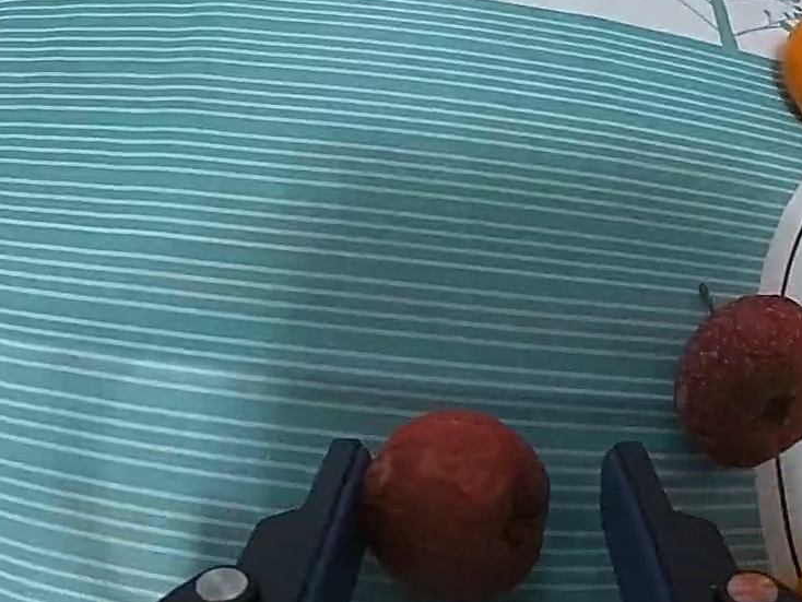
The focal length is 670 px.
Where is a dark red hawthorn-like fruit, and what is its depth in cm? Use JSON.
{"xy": [457, 505], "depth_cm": 10.0}
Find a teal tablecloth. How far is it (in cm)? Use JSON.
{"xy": [43, 262], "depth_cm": 13.1}
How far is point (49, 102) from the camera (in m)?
0.15
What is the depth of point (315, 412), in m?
0.13
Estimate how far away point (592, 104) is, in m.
0.17
